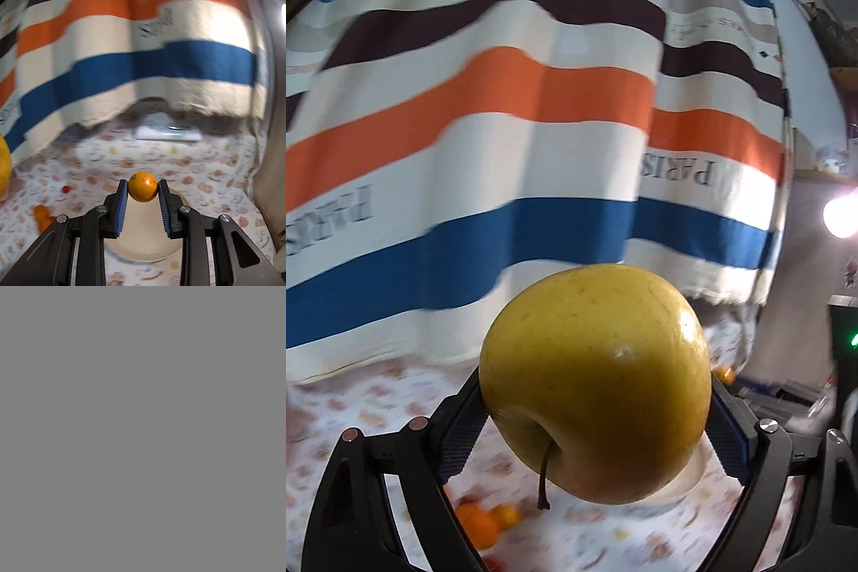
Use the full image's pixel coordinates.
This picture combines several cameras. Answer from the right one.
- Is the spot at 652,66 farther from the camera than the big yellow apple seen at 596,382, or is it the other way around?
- the spot at 652,66
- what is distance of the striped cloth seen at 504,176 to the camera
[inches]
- about 7.7 in
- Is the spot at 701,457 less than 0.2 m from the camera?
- no
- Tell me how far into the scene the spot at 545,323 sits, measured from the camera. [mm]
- about 75 mm
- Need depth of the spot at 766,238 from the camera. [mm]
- about 327 mm
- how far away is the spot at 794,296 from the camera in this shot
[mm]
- about 377 mm
